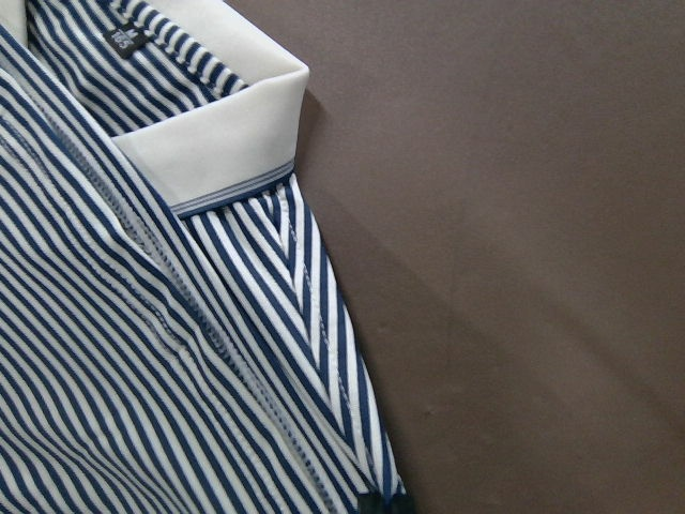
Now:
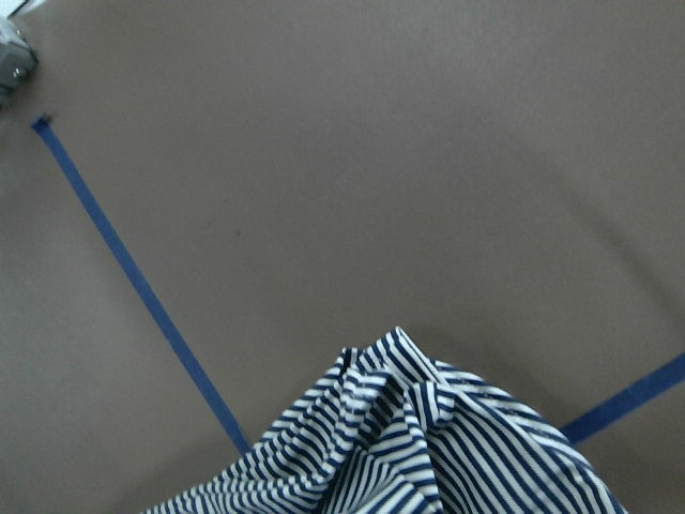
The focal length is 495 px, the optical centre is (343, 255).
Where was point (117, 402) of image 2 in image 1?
out of view
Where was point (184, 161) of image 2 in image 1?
out of view
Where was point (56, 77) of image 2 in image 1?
out of view
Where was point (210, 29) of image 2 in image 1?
out of view
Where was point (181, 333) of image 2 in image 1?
out of view
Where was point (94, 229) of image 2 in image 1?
out of view
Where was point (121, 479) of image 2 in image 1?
out of view
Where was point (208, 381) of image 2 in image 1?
out of view
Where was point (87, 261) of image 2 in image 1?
out of view
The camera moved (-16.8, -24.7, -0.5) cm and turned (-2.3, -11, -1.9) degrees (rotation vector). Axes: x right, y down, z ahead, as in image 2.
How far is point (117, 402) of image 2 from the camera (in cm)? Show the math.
In image 1: out of view, so can't triangulate
Depth by eye ≈ 31.2 cm
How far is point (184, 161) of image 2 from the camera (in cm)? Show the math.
In image 1: out of view, so can't triangulate
Depth by eye ≈ 30.0 cm
